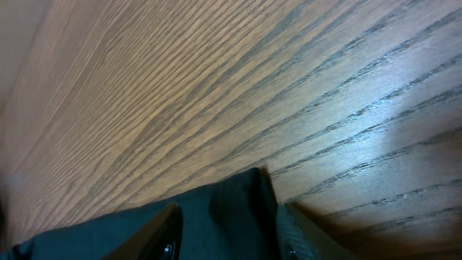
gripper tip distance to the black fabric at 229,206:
1.9 cm
